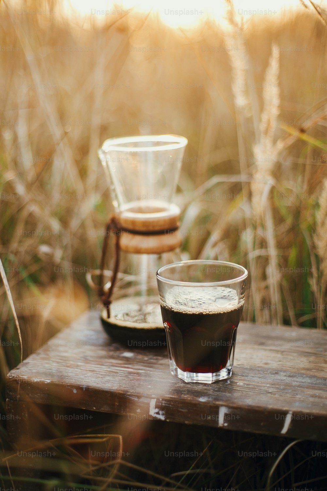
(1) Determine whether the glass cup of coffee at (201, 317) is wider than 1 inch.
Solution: yes
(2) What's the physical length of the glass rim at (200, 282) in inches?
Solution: 3.2 inches
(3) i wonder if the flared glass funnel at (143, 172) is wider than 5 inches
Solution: no
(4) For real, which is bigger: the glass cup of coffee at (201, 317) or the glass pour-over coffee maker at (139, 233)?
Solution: the glass pour-over coffee maker
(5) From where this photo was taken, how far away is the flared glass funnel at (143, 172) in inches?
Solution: 25.3 inches
